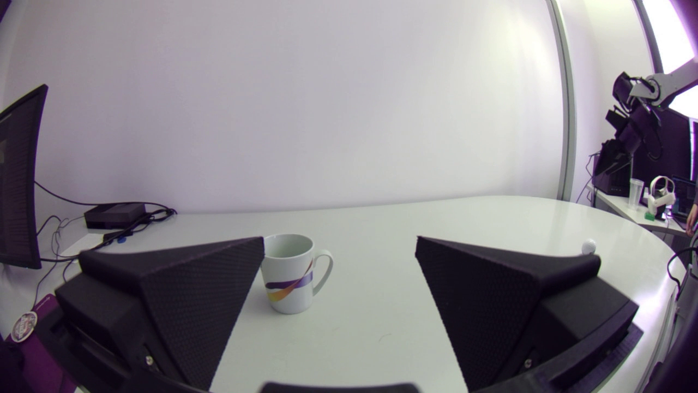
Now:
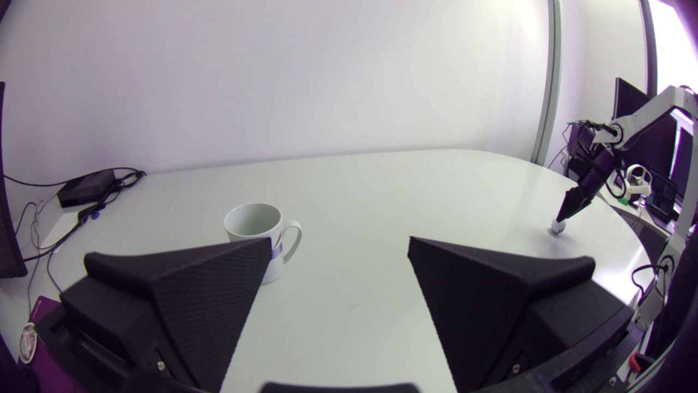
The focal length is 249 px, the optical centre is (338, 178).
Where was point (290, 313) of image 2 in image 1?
[317, 341]
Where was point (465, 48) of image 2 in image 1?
[484, 92]
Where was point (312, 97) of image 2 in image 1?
[343, 148]
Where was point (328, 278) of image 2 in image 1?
[359, 310]
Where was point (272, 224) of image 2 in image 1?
[304, 250]
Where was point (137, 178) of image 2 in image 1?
[168, 215]
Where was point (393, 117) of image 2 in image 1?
[421, 166]
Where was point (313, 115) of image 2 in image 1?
[344, 165]
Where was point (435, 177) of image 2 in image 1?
[465, 219]
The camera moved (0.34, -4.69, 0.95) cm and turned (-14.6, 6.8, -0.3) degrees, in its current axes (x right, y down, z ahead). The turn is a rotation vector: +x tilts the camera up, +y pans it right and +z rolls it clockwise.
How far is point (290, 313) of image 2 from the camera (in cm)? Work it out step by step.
In image 1: (317, 341)
Lens distortion: too large to triangulate
Depth by eye ~ 29.1 cm
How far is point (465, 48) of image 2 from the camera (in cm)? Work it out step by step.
In image 1: (484, 92)
Lens distortion: too large to triangulate
Depth by eye ~ 77.5 cm
